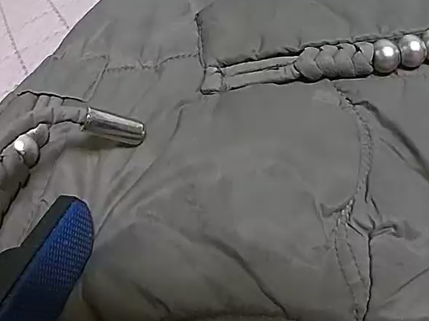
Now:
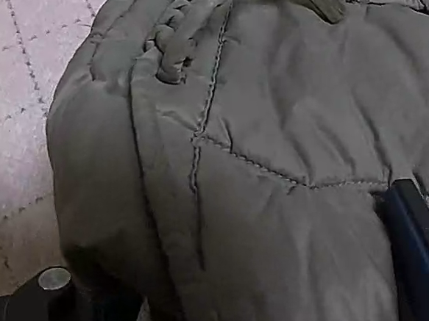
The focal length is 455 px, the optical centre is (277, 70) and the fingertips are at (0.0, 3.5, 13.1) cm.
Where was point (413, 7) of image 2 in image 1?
[283, 79]
